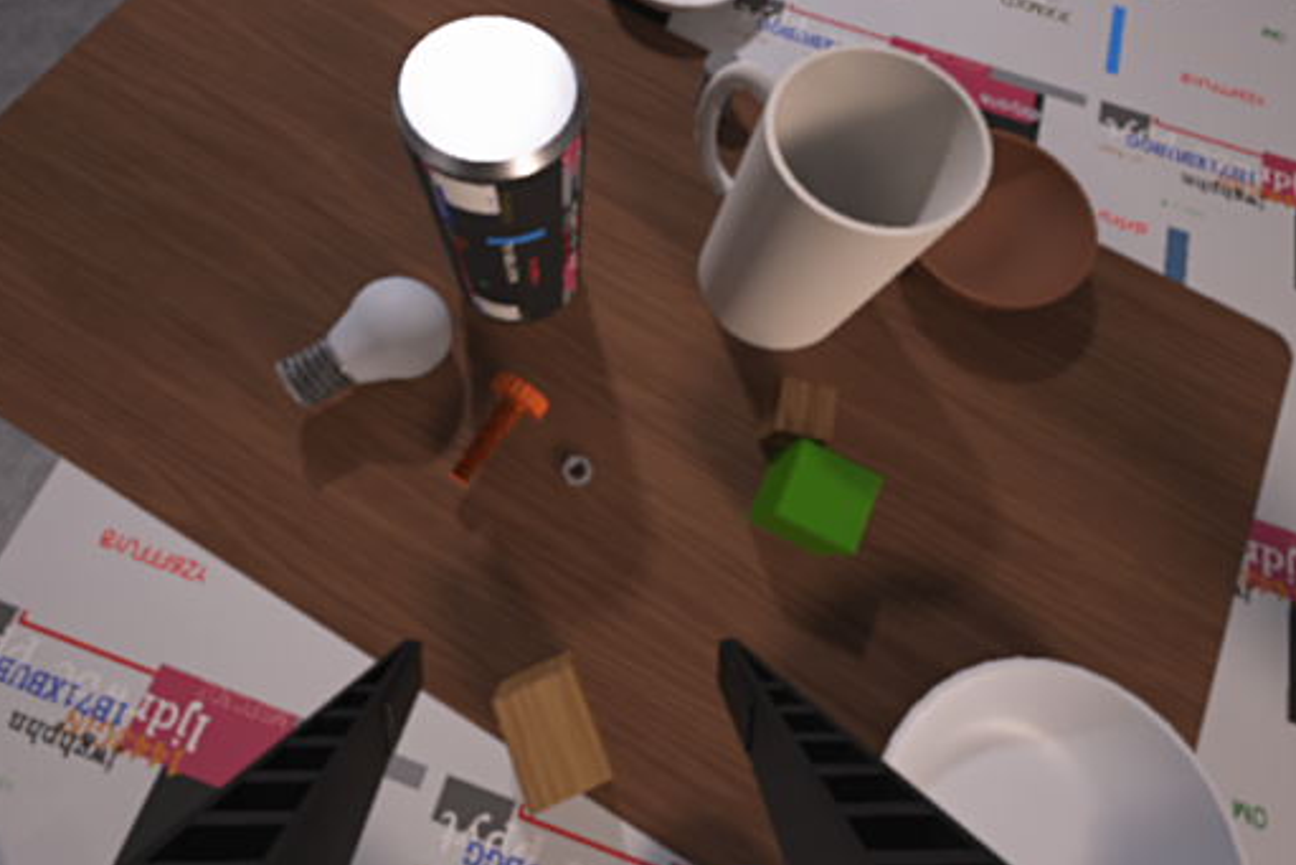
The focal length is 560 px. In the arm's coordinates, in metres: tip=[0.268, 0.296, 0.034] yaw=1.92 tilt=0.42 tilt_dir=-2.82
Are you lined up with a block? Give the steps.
Block: at (551, 734)
Going straight down, the gripper lands at: (569, 625)
Offset right in the picture: about -0.007 m
Offset up in the picture: about -0.035 m
Picture right, in the arm's axes = (cos(yaw), sin(yaw)) = (cos(1.92), sin(1.92)) = (-0.342, 0.940)
Picture up, in the arm's axes = (-sin(yaw), cos(yaw)) = (-0.940, -0.342)
Move = offset right * picture right + offset up * picture up = -0.007 * (-0.342, 0.940) + (-0.035) * (-0.940, -0.342) = (0.035, 0.005) m
New position = tip + move = (0.268, 0.296) + (0.035, 0.005) = (0.303, 0.301) m
Distance to move = sqrt(0.035^2 + 0.005^2) = 0.035 m
Lined up (within 0.02 m)? 0.035 >= 0.02, so no
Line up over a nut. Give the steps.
Nut: at (576, 460)
Going straight down, the gripper lands at: (569, 625)
Offset right in the picture: about 0.002 m
Offset up in the picture: about 0.077 m
Picture right, in the arm's axes = (cos(yaw), sin(yaw)) = (cos(1.92), sin(1.92)) = (-0.342, 0.940)
Picture up, in the arm's axes = (-sin(yaw), cos(yaw)) = (-0.940, -0.342)
Move = offset right * picture right + offset up * picture up = 0.002 * (-0.342, 0.940) + 0.077 * (-0.940, -0.342) = (-0.073, -0.024) m
New position = tip + move = (0.268, 0.296) + (-0.073, -0.024) = (0.195, 0.272) m
Distance to move = sqrt((-0.073)^2 + (-0.024)^2) = 0.077 m
Lined up before the move (within 0.02 m)? 0.077 >= 0.02, so no
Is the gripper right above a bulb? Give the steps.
Bulb: at (374, 341)
Going straight down, the gripper lands at: (569, 625)
Offset right in the picture: about -0.088 m
Offset up in the picture: about 0.124 m
Picture right, in the arm's axes = (cos(yaw), sin(yaw)) = (cos(1.92), sin(1.92)) = (-0.342, 0.940)
Picture up, in the arm's axes = (-sin(yaw), cos(yaw)) = (-0.940, -0.342)
Move = offset right * picture right + offset up * picture up = -0.088 * (-0.342, 0.940) + 0.124 * (-0.940, -0.342) = (-0.086, -0.125) m
New position = tip + move = (0.268, 0.296) + (-0.086, -0.125) = (0.182, 0.171) m
Distance to move = sqrt((-0.086)^2 + (-0.125)^2) = 0.152 m
Lined up (within 0.02 m)? 0.152 >= 0.02, so no
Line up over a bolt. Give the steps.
Bolt: at (498, 424)
Going straight down, the gripper lands at: (569, 625)
Offset right in the picture: about -0.035 m
Offset up in the picture: about 0.091 m
Picture right, in the arm's axes = (cos(yaw), sin(yaw)) = (cos(1.92), sin(1.92)) = (-0.342, 0.940)
Picture up, in the arm's axes = (-sin(yaw), cos(yaw)) = (-0.940, -0.342)
Move = offset right * picture right + offset up * picture up = -0.035 * (-0.342, 0.940) + 0.091 * (-0.940, -0.342) = (-0.074, -0.064) m
New position = tip + move = (0.268, 0.296) + (-0.074, -0.064) = (0.194, 0.232) m
Distance to move = sqrt((-0.074)^2 + (-0.064)^2) = 0.098 m
Lined up before the move (within 0.02 m)? 0.098 >= 0.02, so no
